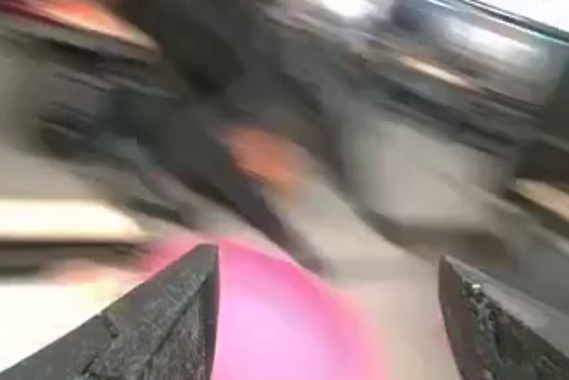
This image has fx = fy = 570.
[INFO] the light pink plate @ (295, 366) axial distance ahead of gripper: 25.9 cm
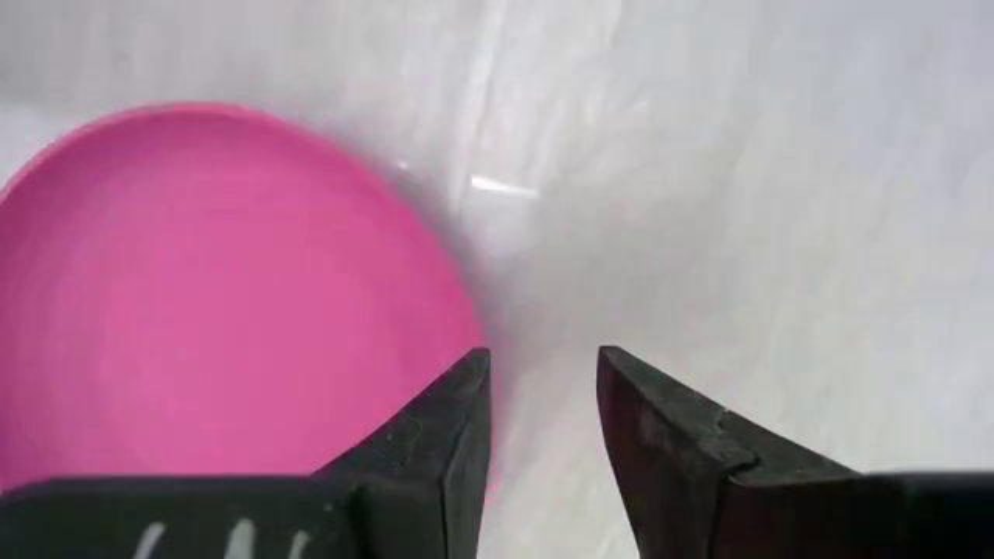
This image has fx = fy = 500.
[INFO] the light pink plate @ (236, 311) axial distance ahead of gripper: 7.9 cm
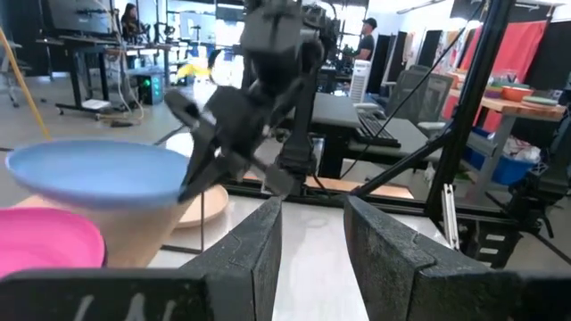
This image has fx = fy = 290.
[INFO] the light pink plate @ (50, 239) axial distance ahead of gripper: 11.8 cm
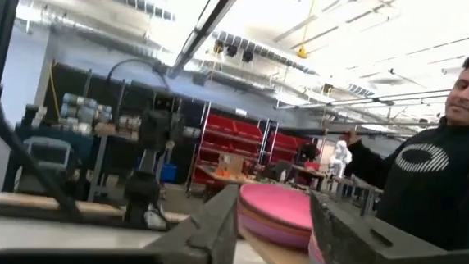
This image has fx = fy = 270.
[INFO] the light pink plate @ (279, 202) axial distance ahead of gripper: 35.6 cm
